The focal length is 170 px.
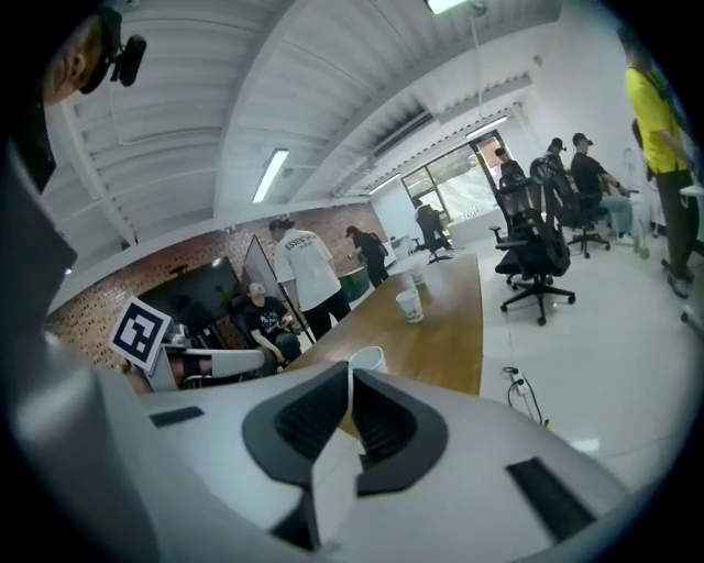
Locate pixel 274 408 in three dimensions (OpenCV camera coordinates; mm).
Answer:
(-36, 62, 63)

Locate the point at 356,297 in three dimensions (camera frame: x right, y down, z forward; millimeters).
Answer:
(163, 419, 3705)

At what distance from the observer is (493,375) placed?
2.503ft

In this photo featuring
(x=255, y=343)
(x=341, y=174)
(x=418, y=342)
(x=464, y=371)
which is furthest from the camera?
(x=341, y=174)

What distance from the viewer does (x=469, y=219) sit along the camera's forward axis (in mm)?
3551

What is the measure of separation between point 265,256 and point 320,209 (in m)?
2.947

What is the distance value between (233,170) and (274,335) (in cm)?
247.4

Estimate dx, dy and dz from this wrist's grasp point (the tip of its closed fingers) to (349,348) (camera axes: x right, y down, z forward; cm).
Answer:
(0.5, 18.4, 43.6)

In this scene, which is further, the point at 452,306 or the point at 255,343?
the point at 255,343

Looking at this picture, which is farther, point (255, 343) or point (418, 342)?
point (255, 343)

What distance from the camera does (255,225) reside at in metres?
3.052

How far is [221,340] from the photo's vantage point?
1916 millimetres

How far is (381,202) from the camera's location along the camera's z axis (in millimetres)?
5454

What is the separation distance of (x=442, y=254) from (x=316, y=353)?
154.52 inches

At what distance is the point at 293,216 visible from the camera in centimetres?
369.2

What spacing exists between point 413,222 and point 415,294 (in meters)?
5.304

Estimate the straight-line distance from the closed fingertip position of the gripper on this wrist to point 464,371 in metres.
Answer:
0.300

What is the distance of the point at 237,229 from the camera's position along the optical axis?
278.3cm

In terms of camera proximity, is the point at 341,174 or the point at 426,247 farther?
the point at 341,174

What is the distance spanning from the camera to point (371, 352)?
1.090 feet

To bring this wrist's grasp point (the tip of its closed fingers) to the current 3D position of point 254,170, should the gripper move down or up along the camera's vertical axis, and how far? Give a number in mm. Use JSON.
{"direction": "up", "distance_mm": 1835}

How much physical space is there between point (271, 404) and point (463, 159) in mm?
6023

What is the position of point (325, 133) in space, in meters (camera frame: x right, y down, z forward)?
(-0.402, -2.379, 2.188)

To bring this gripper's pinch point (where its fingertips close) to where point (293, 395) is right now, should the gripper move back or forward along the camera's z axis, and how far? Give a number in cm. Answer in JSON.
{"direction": "back", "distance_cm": 3.4}

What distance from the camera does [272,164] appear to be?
1788 mm

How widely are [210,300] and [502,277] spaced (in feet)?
11.902

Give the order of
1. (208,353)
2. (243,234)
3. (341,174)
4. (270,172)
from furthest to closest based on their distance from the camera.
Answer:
(341,174), (243,234), (270,172), (208,353)
